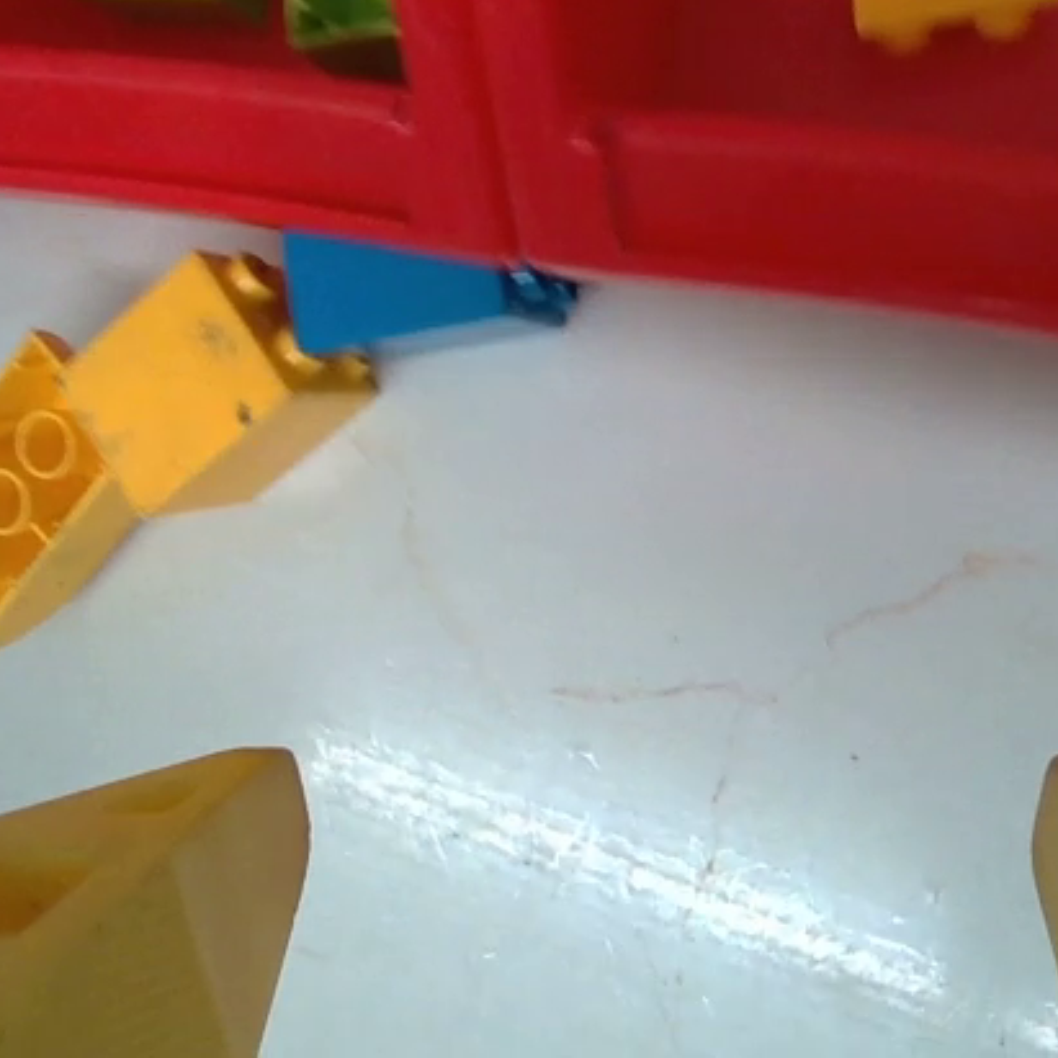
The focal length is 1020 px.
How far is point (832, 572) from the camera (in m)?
0.183
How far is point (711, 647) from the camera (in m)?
0.189
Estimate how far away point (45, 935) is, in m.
0.061
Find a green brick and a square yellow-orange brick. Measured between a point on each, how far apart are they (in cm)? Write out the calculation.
Green brick: pixel (341, 9), depth ≈ 17.0 cm
Square yellow-orange brick: pixel (196, 395), depth ≈ 17.6 cm
Gap in the image plane ≈ 7.0 cm
Depth gap = 17.6 - 17.0 = 0.6 cm
Total distance = sqrt(gap in the image plane^2 + depth gap^2) = sqrt(7.0^2 + 0.6^2) = 7.0 cm
